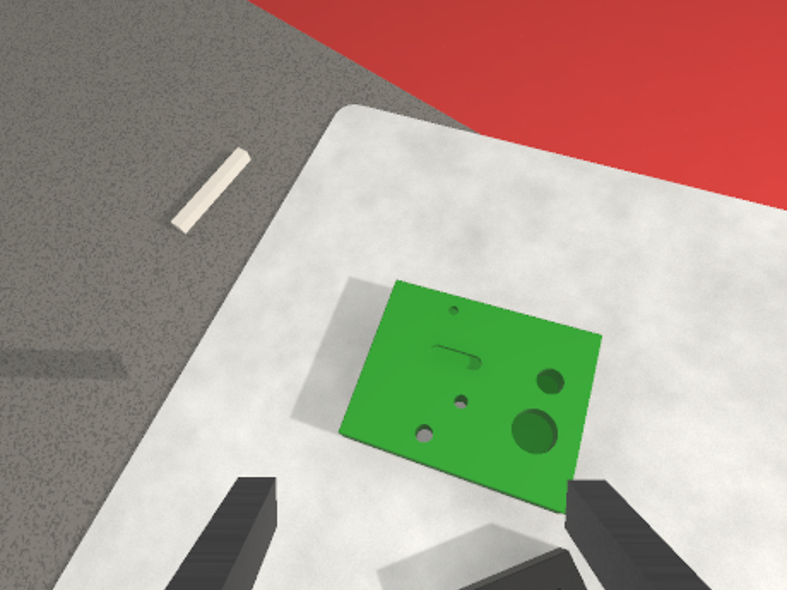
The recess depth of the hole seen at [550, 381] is 1.4 cm.
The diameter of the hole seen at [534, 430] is 2.2 cm.
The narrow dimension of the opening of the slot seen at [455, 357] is 0.8 cm.
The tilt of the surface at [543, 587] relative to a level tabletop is 0°.
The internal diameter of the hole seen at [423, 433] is 0.9 cm.
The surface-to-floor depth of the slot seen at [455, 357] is 0.3 cm.
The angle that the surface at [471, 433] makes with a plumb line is 90°.
